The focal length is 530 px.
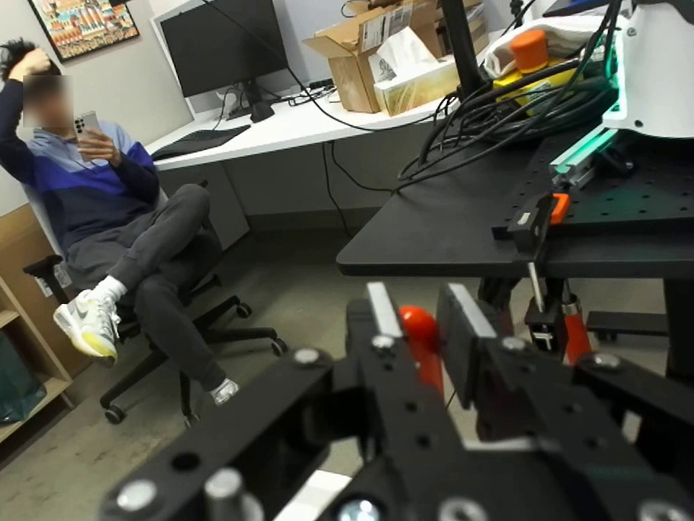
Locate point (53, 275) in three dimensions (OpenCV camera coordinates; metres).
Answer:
(-0.951, 0.048, 1.665)

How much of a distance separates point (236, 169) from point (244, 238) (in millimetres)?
416

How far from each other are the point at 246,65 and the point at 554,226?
201.4cm

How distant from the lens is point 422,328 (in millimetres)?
165

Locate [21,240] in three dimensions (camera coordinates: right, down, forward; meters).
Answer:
(-1.218, -0.074, 1.918)

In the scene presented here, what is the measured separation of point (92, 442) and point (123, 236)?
28.65 inches

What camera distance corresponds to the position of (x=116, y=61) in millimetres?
2305

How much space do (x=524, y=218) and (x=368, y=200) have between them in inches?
84.37

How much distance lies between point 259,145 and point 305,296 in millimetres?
768

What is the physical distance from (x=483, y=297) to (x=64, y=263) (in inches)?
60.76

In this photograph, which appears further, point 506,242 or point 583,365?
point 506,242

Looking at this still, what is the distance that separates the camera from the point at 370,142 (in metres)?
2.350

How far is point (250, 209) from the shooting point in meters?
2.987

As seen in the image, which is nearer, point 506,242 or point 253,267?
point 506,242

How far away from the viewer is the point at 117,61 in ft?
7.584

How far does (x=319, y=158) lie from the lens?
8.342ft

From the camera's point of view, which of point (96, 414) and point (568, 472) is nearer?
point (568, 472)

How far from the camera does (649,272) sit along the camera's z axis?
39.2 centimetres

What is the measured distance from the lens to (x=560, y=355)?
43.0cm

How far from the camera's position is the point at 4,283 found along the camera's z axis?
1786 millimetres

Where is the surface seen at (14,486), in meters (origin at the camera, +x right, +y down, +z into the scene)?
(-1.089, 0.742, 1.680)

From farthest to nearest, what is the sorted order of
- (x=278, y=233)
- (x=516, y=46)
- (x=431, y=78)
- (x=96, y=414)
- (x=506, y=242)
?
(x=278, y=233) → (x=96, y=414) → (x=431, y=78) → (x=516, y=46) → (x=506, y=242)

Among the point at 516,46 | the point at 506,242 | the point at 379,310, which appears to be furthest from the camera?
the point at 516,46
